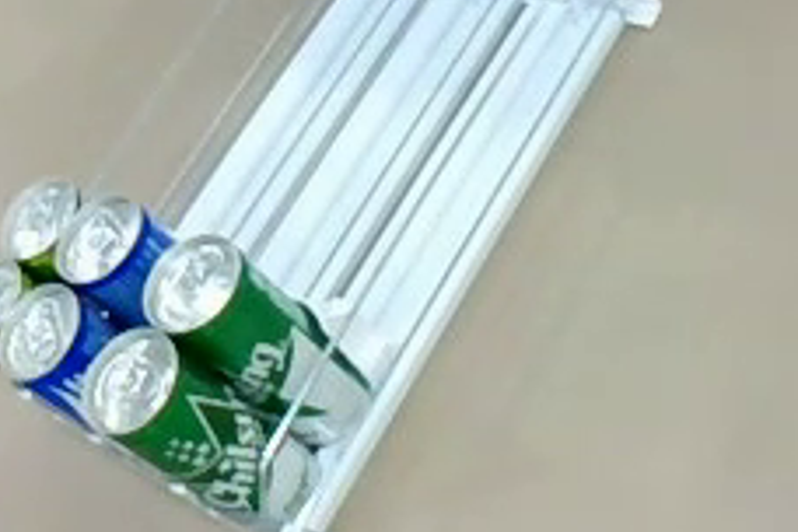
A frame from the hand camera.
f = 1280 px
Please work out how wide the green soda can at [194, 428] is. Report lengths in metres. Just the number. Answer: 0.051
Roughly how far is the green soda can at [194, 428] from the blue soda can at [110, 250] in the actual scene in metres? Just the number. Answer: 0.103
